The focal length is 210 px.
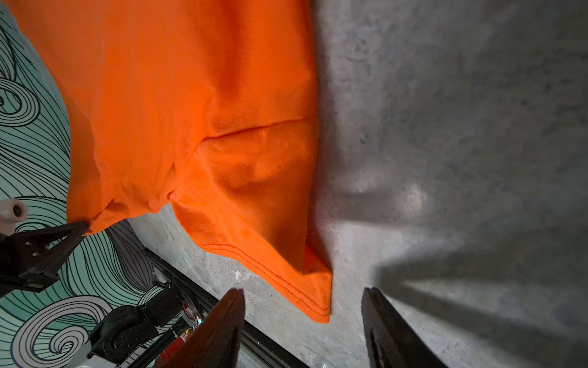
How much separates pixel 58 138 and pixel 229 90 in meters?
0.76

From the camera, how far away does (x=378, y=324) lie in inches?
3.32

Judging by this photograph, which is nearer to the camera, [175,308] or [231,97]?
[231,97]

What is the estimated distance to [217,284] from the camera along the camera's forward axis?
266 mm

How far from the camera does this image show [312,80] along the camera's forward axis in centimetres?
7.3

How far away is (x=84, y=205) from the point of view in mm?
351

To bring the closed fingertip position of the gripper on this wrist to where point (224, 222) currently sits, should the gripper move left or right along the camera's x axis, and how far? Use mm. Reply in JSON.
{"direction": "left", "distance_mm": 54}

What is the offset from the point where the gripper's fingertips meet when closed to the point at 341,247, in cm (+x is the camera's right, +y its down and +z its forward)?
(2.1, -2.0, 0.7)

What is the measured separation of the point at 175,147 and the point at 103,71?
0.12 m

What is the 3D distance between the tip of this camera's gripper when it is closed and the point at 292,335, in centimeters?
11.7

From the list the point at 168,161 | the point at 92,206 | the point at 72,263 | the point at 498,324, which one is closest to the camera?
the point at 498,324

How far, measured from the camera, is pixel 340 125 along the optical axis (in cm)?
7.6

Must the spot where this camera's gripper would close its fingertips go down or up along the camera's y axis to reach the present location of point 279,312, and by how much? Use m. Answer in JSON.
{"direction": "down", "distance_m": 0.054}

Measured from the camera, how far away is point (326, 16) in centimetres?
6.4

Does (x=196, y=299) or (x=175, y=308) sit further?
(x=175, y=308)

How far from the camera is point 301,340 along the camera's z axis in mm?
175

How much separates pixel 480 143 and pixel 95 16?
251 millimetres

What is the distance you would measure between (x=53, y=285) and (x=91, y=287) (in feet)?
0.25

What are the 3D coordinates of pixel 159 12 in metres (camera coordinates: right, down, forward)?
(-0.067, -0.076, 0.099)

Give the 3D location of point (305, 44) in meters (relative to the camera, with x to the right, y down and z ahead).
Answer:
(0.002, -0.043, 0.069)

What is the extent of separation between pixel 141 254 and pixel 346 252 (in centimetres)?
80.2

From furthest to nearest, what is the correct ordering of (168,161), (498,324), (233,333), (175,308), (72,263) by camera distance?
(72,263)
(175,308)
(168,161)
(233,333)
(498,324)

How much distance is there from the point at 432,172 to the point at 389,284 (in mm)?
54

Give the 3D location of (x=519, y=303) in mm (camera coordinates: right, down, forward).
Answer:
(69, 35, 64)

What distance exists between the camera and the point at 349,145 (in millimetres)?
78

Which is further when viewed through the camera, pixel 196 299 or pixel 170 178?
pixel 196 299

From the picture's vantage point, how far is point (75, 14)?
179mm
